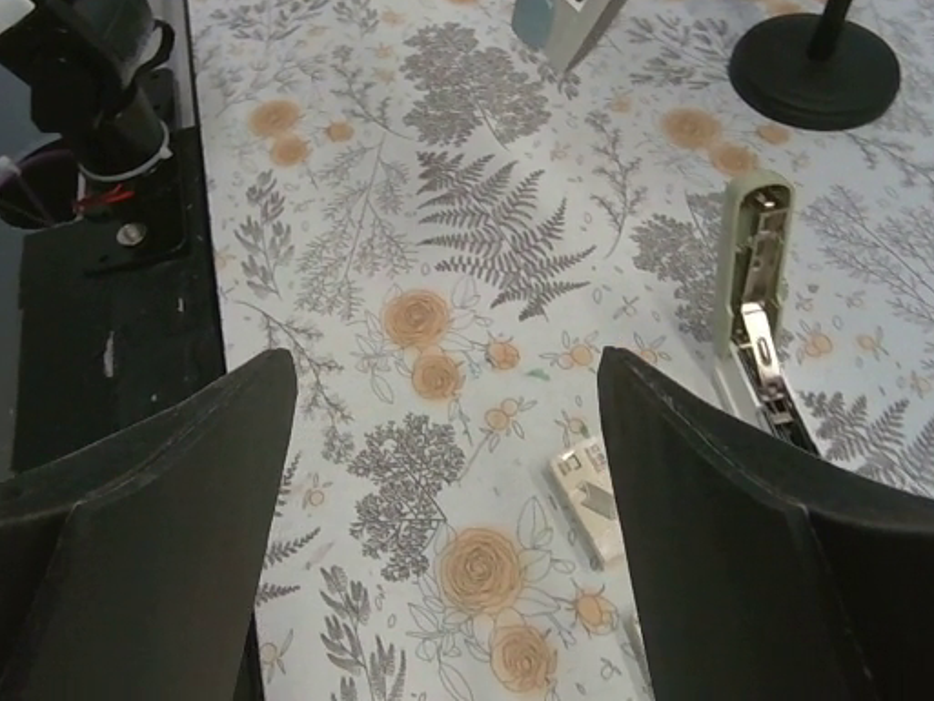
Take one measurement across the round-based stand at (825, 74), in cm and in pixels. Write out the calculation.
Physical size: about 11.1 cm
Opposite edges: (733, 57), (899, 89)
Size in the image = sqrt((899 - 733)^2 + (89 - 57)^2) = 169 px
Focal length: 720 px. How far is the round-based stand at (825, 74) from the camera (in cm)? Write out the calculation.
Depth = focal length * physical size / size in the image = 720 * 11.1 / 169 = 47.3 cm
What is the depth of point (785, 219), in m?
0.321
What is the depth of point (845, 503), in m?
0.071
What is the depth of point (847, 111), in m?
0.474
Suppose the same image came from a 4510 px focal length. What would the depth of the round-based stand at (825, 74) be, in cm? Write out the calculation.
Depth = focal length * physical size / size in the image = 4510 * 11.1 / 169 = 296.2 cm
